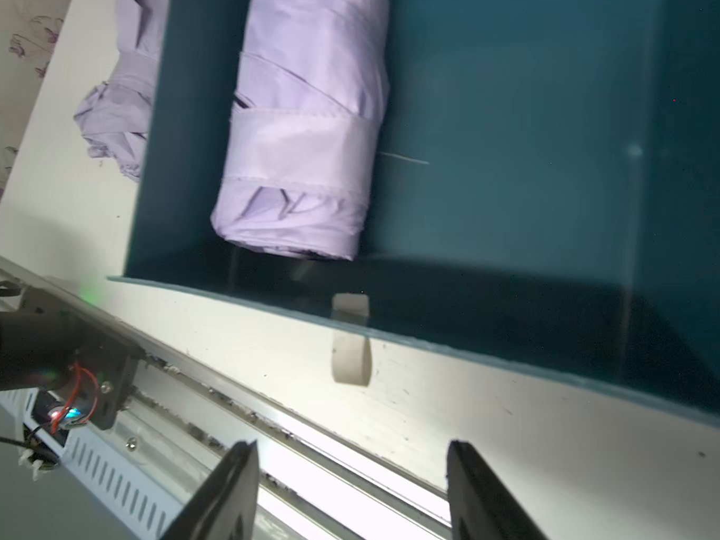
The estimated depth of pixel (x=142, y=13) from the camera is 11.3 inches.
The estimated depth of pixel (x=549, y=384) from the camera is 7.3 inches.
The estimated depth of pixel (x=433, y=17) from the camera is 6.0 inches.
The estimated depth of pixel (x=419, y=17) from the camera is 6.2 inches.
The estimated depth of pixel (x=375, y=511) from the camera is 8.1 inches.
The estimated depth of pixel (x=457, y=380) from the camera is 7.9 inches.
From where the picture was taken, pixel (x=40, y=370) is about 11.4 inches away.
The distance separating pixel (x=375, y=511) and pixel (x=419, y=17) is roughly 9.4 inches.
